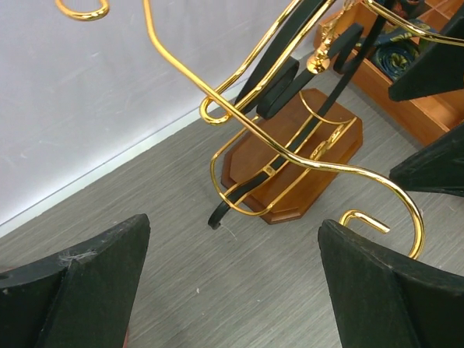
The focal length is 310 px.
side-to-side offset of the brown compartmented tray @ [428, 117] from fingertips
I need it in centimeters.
Close to 26.1 cm to the right.
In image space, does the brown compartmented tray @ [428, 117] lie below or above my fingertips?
The brown compartmented tray @ [428, 117] appears above the fingertips in the picture.
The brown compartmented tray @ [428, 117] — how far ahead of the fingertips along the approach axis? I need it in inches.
10.2 in ahead.
